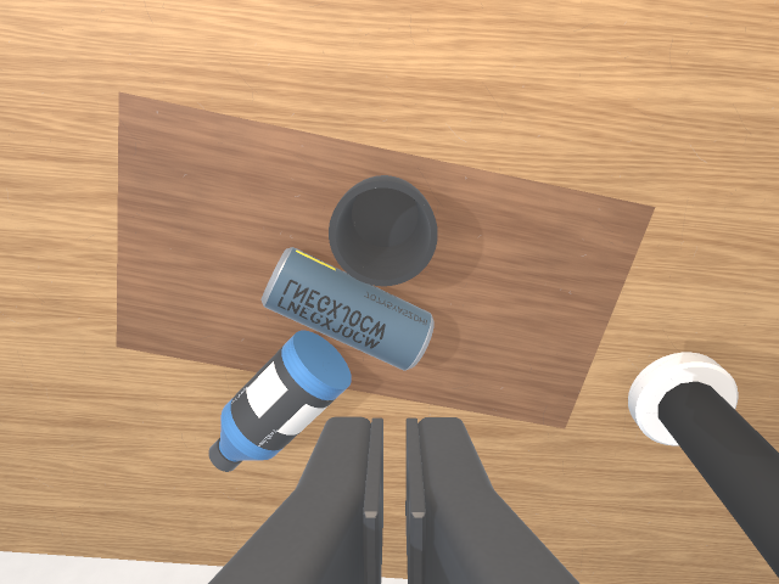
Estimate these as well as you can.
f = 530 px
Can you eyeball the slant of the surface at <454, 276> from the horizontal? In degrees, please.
0
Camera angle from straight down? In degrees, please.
22
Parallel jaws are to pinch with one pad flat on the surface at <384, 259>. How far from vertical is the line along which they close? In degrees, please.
81
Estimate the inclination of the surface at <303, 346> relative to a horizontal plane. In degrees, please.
90
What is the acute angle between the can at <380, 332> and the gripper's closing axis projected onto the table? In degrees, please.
27
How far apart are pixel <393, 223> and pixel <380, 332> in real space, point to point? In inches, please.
4
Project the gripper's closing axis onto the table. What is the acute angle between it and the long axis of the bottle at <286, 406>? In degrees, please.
47
